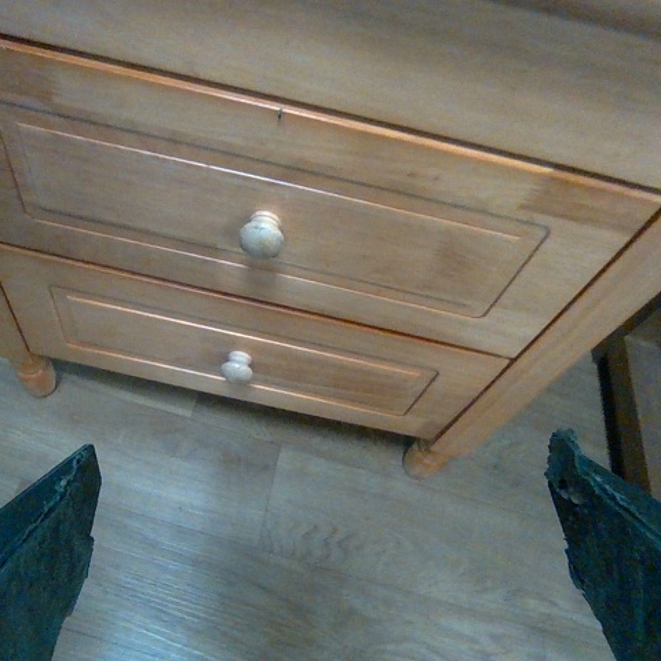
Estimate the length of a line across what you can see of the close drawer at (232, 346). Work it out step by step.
Actual size ≈ 36.6 cm
Edge pixels: (8, 296), (469, 400)
Apparent size = √((469 − 8)² + (400 − 296)²) = 473 px
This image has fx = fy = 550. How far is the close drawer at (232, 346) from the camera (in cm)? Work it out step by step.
Depth = focal length × actual size ÷ apparent size = 550 × 36.6 ÷ 473 = 42.6 cm
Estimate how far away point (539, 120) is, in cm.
23.3
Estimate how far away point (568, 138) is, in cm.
23.7
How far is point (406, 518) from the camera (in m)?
0.563
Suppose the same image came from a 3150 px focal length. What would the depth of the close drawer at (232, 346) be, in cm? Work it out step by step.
Depth = focal length × actual size ÷ apparent size = 3150 × 36.6 ÷ 473 = 243.7 cm
